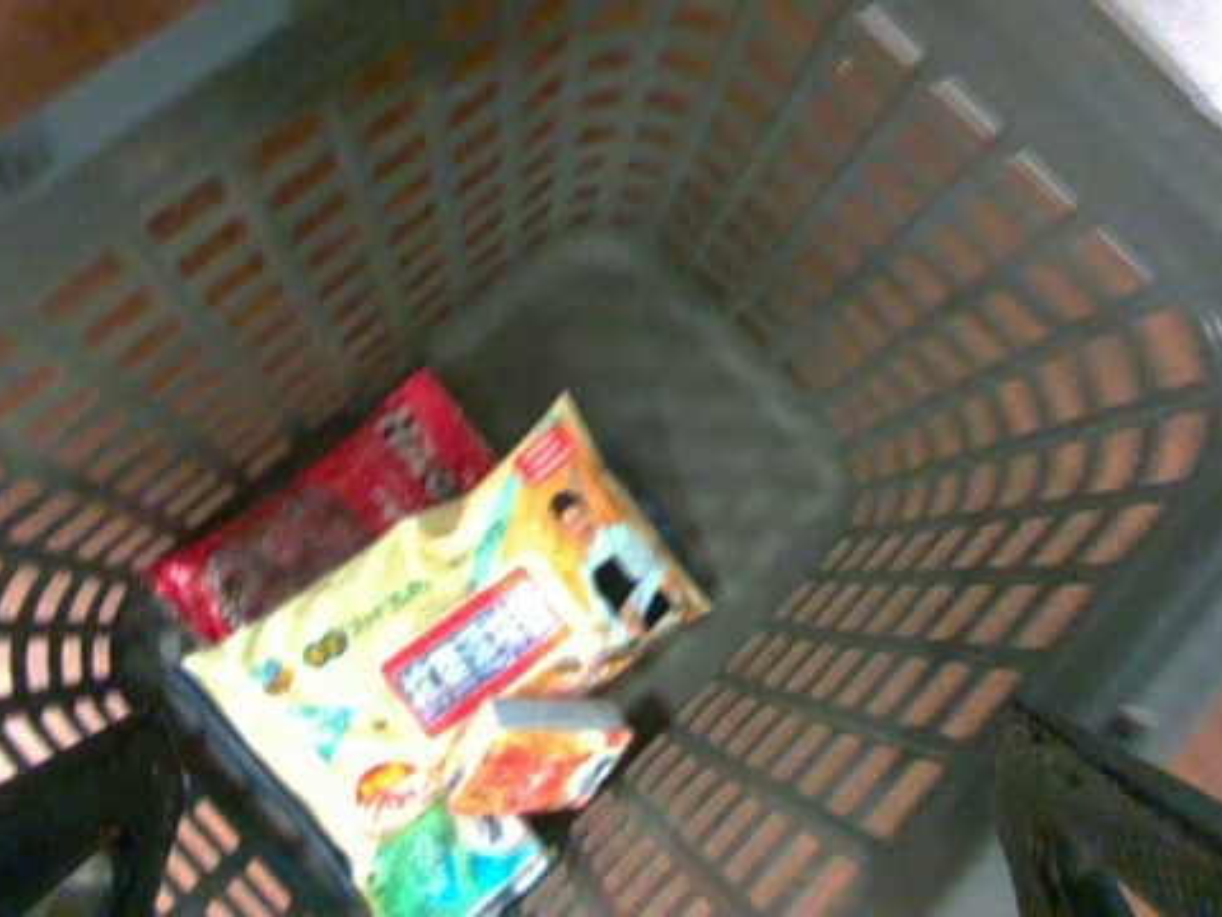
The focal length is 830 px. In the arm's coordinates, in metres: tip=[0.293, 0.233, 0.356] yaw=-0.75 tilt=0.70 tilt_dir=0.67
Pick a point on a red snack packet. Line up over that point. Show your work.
Red snack packet: pixel (416, 457)
Spot straight below the gripper: (505, 682)
Error right in the image ≈ -0.048 m
Error up in the image ≈ 0.109 m
Image right, in the arm's axes = (cos(yaw), sin(yaw)) = (cos(-0.75), sin(-0.75)) = (0.732, -0.682)
Image up, in the arm's axes = (-sin(yaw), cos(yaw)) = (0.682, 0.732)
Move = error right × image right + error up × image up = -0.048 × (0.732, -0.682) + 0.109 × (0.682, 0.732) = (0.039, 0.113) m
New position = tip + move = (0.293, 0.233) + (0.039, 0.113) = (0.332, 0.346) m
Distance to move = √(0.039² + 0.113²) = 0.120 m
Lined up to begin with (within 0.02 m)? 0.120 ≥ 0.02, so no
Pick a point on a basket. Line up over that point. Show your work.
Basket: pixel (948, 319)
Spot straight below the gripper: (505, 682)
Error right in the image ≈ 0.177 m
Error up in the image ≈ 0.149 m
Image right, in the arm's axes = (cos(yaw), sin(yaw)) = (cos(-0.75), sin(-0.75)) = (0.732, -0.682)
Image up, in the arm's axes = (-sin(yaw), cos(yaw)) = (0.682, 0.732)
Move = error right × image right + error up × image up = 0.177 × (0.732, -0.682) + 0.149 × (0.682, 0.732) = (0.231, -0.012) m
New position = tip + move = (0.293, 0.233) + (0.231, -0.012) = (0.524, 0.221) m
Distance to move = √(0.231² + (-0.012)²) = 0.231 m
Lined up to begin with (within 0.02 m)? 0.231 ≥ 0.02, so no
